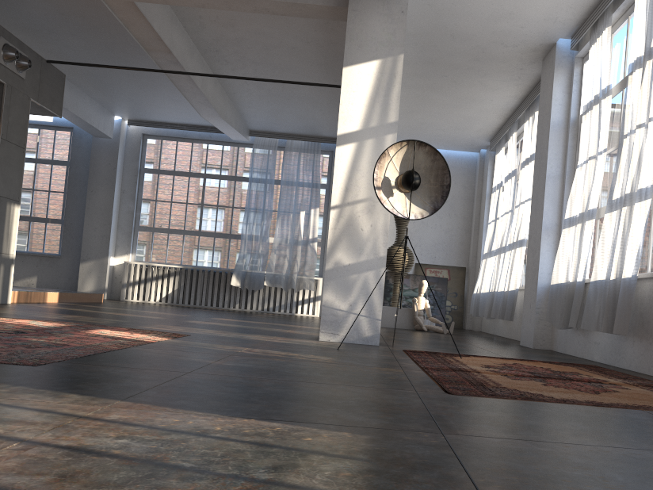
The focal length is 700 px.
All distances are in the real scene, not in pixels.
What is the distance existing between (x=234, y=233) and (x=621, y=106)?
1013cm

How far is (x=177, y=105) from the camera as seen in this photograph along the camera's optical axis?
14330 mm

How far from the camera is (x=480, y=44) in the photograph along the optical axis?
9.40 m

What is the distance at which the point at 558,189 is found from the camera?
8.88m

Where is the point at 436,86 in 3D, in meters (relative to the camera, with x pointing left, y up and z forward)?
(-1.77, 2.55, 11.33)

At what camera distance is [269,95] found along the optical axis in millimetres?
12905

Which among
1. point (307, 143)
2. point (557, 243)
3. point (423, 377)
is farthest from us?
point (307, 143)

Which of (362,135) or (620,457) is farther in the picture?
(362,135)

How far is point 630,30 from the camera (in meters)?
7.30

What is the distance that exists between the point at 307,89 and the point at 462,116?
2.91 m

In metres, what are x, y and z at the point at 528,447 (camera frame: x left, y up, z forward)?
(-0.63, -0.63, 2.12)

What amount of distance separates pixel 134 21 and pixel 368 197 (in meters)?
3.89

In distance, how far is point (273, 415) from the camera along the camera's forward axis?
239 cm

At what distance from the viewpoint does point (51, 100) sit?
10309 mm

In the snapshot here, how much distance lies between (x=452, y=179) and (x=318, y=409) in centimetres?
1371

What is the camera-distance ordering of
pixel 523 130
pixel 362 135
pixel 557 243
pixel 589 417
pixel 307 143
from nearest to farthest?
1. pixel 589 417
2. pixel 362 135
3. pixel 557 243
4. pixel 523 130
5. pixel 307 143

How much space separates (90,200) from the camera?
15791 mm

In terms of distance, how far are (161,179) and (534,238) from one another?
954 cm

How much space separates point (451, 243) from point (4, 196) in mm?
9450

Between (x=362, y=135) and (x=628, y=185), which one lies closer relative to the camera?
(x=628, y=185)

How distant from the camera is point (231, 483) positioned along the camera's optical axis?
1.50 meters

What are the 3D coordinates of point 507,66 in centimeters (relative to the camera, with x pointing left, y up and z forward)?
(-262, 257, 1012)

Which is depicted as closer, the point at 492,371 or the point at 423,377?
the point at 423,377
